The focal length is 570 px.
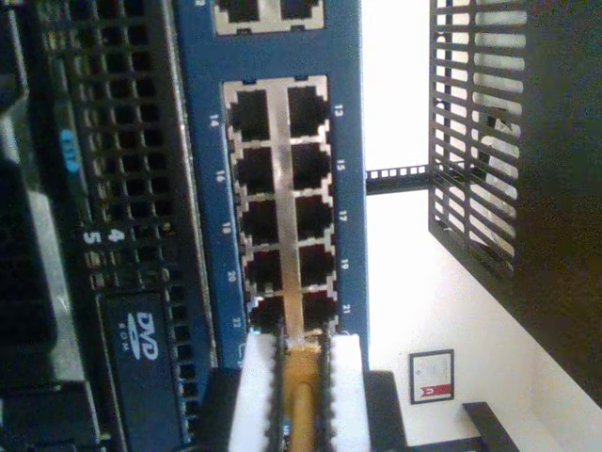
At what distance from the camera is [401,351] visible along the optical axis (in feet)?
10.223

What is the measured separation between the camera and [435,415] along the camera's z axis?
11.112 ft

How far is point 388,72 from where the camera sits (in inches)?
41.97

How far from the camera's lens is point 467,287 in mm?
3013

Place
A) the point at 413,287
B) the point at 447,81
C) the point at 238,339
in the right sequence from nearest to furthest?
the point at 238,339 < the point at 447,81 < the point at 413,287

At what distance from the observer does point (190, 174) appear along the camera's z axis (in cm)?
13.6

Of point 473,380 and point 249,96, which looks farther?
point 473,380

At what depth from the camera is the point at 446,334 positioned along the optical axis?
3111 millimetres

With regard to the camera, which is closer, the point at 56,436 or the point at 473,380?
the point at 56,436

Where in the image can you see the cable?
[302, 406]

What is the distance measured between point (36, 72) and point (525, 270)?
34.9 cm

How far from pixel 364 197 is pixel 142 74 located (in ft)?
0.208

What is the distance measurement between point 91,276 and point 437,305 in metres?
3.020

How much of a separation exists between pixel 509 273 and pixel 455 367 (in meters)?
2.987

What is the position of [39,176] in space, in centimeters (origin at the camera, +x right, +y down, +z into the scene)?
(-5.9, -1.0, 12.7)

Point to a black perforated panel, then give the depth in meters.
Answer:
[103, 141], 0.128 meters

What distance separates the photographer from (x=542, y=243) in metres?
0.370

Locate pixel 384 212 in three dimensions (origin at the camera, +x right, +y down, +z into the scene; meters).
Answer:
(0.375, -0.055, 2.808)

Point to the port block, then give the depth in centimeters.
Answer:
(282,198), 15.0 centimeters

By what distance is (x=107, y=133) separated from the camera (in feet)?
0.420
